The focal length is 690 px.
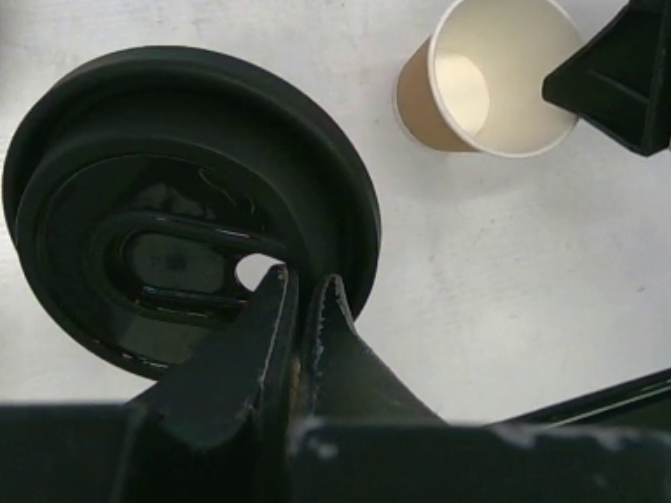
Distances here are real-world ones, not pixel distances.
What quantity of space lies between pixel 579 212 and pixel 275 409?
0.415m

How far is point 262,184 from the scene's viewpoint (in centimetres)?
13.7

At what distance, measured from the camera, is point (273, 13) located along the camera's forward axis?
39.5 centimetres

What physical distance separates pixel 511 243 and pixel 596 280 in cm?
6.9

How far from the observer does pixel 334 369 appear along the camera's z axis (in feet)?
0.300

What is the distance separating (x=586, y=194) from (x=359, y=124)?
0.165m

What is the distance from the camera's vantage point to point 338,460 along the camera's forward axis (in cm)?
3.2

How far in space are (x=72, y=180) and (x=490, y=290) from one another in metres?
0.331

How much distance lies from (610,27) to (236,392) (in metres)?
0.271

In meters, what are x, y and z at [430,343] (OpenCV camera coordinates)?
(0.057, 0.055, 0.419)

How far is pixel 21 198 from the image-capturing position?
143mm

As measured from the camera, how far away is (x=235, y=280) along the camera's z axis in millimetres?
159

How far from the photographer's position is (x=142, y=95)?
140 millimetres

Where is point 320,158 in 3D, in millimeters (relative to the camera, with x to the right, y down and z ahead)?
(-3, -20, 145)

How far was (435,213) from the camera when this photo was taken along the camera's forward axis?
42.3 cm

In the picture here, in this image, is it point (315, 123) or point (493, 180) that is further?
point (493, 180)

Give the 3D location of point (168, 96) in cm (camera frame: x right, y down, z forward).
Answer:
(-3.4, -3.2, 14.0)

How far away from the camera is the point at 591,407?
0.453 metres

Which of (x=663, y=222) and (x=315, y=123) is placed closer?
(x=315, y=123)

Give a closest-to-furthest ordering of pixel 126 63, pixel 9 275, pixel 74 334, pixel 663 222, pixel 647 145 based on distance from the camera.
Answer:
pixel 126 63 → pixel 74 334 → pixel 647 145 → pixel 9 275 → pixel 663 222

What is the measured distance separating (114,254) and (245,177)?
4.0 cm

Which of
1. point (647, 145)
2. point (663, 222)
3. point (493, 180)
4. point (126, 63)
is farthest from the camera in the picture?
point (663, 222)
